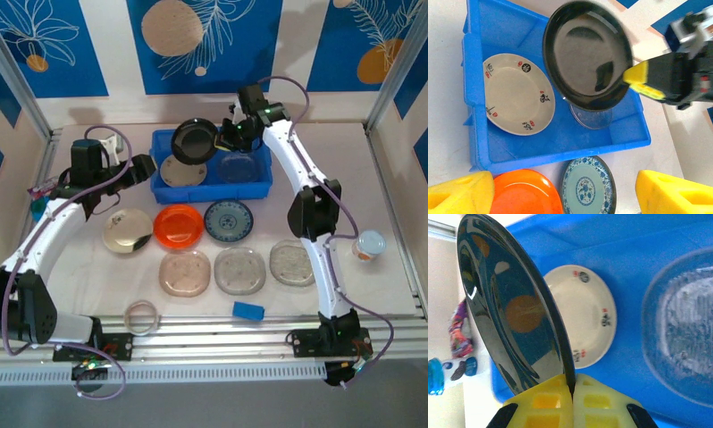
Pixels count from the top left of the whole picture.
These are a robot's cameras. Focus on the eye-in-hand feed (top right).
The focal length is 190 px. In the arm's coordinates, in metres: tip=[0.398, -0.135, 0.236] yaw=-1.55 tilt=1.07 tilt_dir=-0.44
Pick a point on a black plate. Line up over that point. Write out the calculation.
Black plate: at (586, 50)
Going straight down, the gripper lands at: (464, 194)
Gap right in the picture: about 0.087 m
Gap up in the picture: about 0.182 m
Picture right, in the arm's axes = (cos(yaw), sin(yaw)) = (cos(-1.55), sin(-1.55)) = (0.021, -1.000)
Picture up, in the arm's axes = (-sin(yaw), cos(yaw)) = (1.000, 0.021)
Move = gap right * picture right + gap up * picture up = 0.087 * (0.021, -1.000) + 0.182 * (1.000, 0.021) = (0.184, -0.083) m
Goal = tip + move = (0.398, -0.135) + (0.184, -0.083) = (0.582, -0.218) m
Distance to move = sqrt(0.184^2 + (-0.083)^2) = 0.202 m
Already lined up (within 0.02 m)? 0.202 >= 0.02, so no
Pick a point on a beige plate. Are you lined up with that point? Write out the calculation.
Beige plate: at (517, 93)
Going straight down, the gripper lands at: (464, 194)
Gap right in the picture: about 0.052 m
Gap up in the picture: about 0.167 m
Picture right, in the arm's axes = (cos(yaw), sin(yaw)) = (cos(-1.55), sin(-1.55)) = (0.021, -1.000)
Picture up, in the arm's axes = (-sin(yaw), cos(yaw)) = (1.000, 0.021)
Move = gap right * picture right + gap up * picture up = 0.052 * (0.021, -1.000) + 0.167 * (1.000, 0.021) = (0.168, -0.048) m
Goal = tip + move = (0.398, -0.135) + (0.168, -0.048) = (0.566, -0.183) m
Distance to move = sqrt(0.168^2 + (-0.048)^2) = 0.175 m
Lined up (within 0.02 m)? 0.175 >= 0.02, so no
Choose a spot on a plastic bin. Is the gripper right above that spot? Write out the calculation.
Plastic bin: at (551, 158)
Going straight down, the gripper lands at: (464, 194)
Gap right in the picture: about 0.074 m
Gap up in the picture: about 0.040 m
Picture right, in the arm's axes = (cos(yaw), sin(yaw)) = (cos(-1.55), sin(-1.55)) = (0.021, -1.000)
Picture up, in the arm's axes = (-sin(yaw), cos(yaw)) = (1.000, 0.021)
Move = gap right * picture right + gap up * picture up = 0.074 * (0.021, -1.000) + 0.040 * (1.000, 0.021) = (0.042, -0.073) m
Goal = tip + move = (0.398, -0.135) + (0.042, -0.073) = (0.440, -0.208) m
Distance to move = sqrt(0.042^2 + (-0.073)^2) = 0.084 m
Lined up (within 0.02 m)? 0.084 >= 0.02, so no
